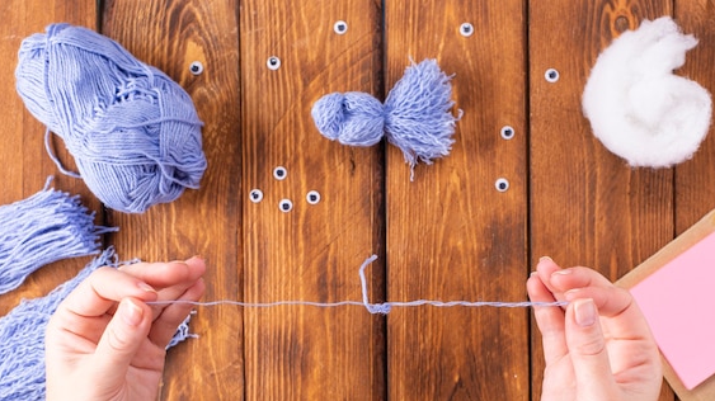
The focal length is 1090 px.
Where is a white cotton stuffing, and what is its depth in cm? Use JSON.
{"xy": [647, 97], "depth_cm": 74.4}
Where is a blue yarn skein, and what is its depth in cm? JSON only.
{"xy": [112, 116], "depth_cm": 69.5}
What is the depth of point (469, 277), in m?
0.758
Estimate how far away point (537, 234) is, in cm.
76.1
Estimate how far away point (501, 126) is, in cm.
76.3
